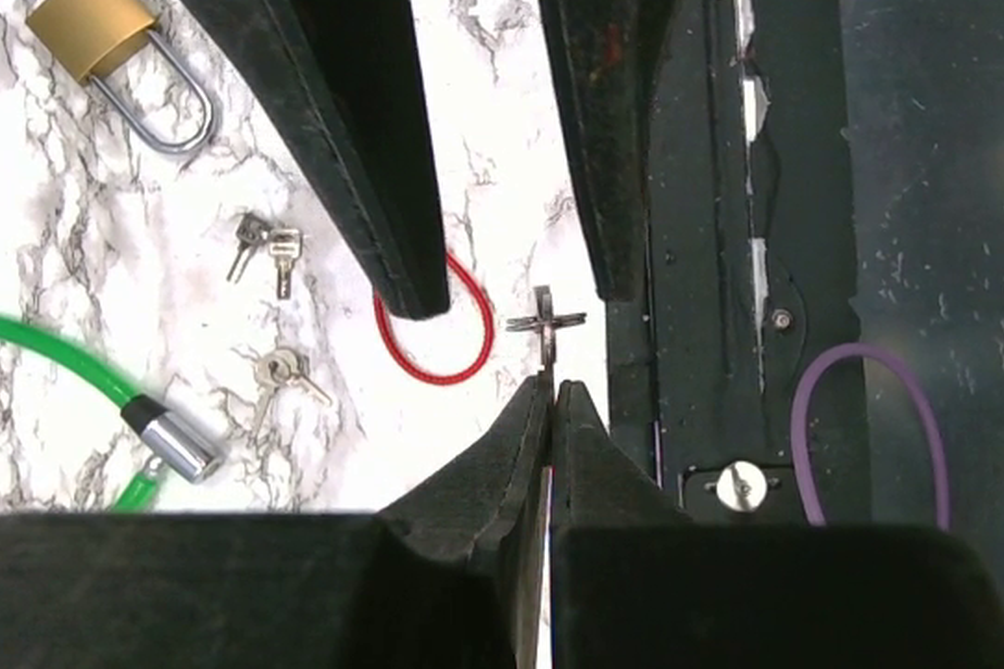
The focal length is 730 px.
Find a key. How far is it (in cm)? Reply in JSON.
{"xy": [251, 232], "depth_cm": 41.9}
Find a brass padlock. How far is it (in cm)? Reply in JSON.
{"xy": [93, 25], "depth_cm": 40.3}
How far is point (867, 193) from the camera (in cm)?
43.4
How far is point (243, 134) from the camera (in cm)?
42.1
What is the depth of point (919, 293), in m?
0.434
